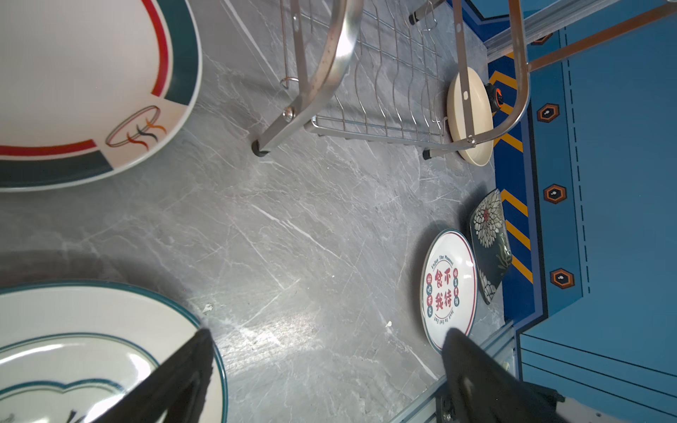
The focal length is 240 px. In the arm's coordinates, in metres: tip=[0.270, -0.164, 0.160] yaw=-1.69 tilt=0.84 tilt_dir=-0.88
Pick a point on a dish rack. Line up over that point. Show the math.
Dish rack: at (372, 94)
Going straight down, the gripper lands at: (224, 284)
Offset right in the image ≈ 0.194 m
Offset up in the image ≈ 0.233 m
Image right, in the arm's axes = (cos(yaw), sin(yaw)) = (cos(-1.69), sin(-1.69)) = (-0.119, -0.993)
Image up, in the arm's axes = (-sin(yaw), cos(yaw)) = (0.993, -0.119)
Move = offset right × image right + offset up × image up = 0.194 × (-0.119, -0.993) + 0.233 × (0.993, -0.119) = (0.208, -0.220) m
Goal = tip + move = (0.270, -0.164) + (0.208, -0.220) = (0.478, -0.384) m
Distance to move = √(0.208² + (-0.220)²) = 0.303 m
Lined up already (within 0.02 m)? 0.303 ≥ 0.02, so no
